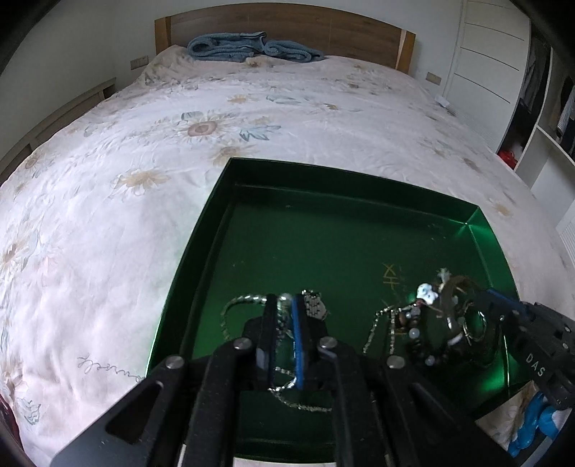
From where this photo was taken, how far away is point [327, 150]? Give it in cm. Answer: Roughly 28.1 centimeters from the viewpoint.
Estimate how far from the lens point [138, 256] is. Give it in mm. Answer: Roughly 156 millimeters.
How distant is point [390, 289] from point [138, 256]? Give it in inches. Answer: Roughly 8.1 inches in a straight line.
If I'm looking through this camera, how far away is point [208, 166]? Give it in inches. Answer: It's about 9.4 inches away.
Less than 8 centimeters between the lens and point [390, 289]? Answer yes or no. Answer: No
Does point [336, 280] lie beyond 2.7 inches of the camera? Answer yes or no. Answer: Yes
